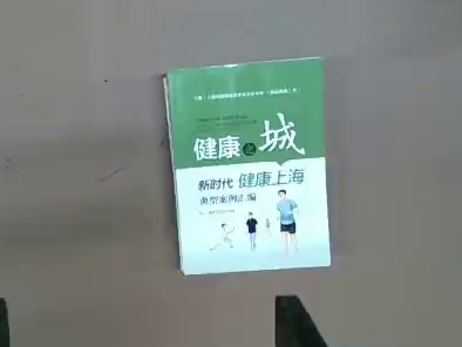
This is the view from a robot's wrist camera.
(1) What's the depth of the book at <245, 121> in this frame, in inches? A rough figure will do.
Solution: 20
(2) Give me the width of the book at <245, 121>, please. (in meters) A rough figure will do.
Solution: 0.17
